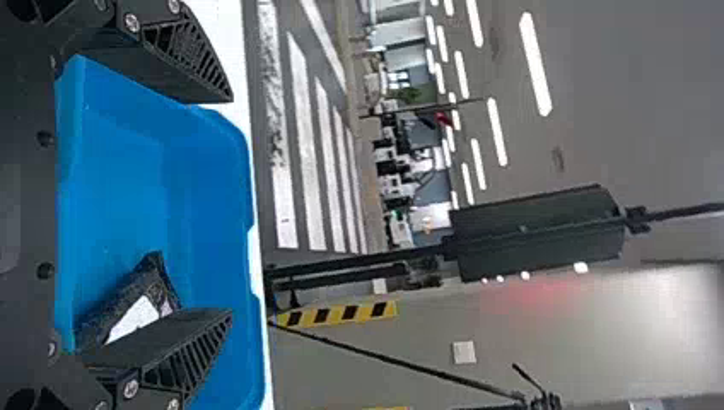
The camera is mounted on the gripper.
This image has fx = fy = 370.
[request] Estimate depth: the surface at (381, 16). In feet, please.
[reply] around 29.0 ft
[request] Estimate the distance that separates the surface at (381, 16) and the surface at (303, 340). In feet, please.
[reply] around 27.6 ft
[request] Could you check which is nearer to the camera, the surface at (330, 185) or the surface at (700, 36)?
[reply] the surface at (700, 36)
[request] Work out how far the surface at (566, 183) is from the camera's viewpoint. In feet, please.
[reply] around 13.8 ft
[request] Give the depth of the surface at (528, 21) relative to the camera. In feet, please.
[reply] around 14.7 ft
[request] distance camera the surface at (303, 340)
In feet, please.
[reply] around 8.0 ft
[request] What's the range from the camera to the surface at (692, 111)? In feet, please.
[reply] around 7.4 ft
